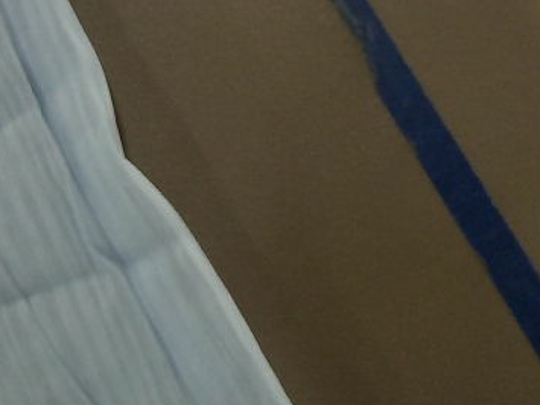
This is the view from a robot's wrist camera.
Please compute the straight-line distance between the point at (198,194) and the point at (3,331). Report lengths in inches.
2.3

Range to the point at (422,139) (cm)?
17.0

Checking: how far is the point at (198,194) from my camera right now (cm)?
17.3

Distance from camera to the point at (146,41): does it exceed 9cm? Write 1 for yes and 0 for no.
1

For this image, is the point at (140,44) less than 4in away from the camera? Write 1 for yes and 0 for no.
0

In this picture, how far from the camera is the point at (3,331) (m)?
0.173

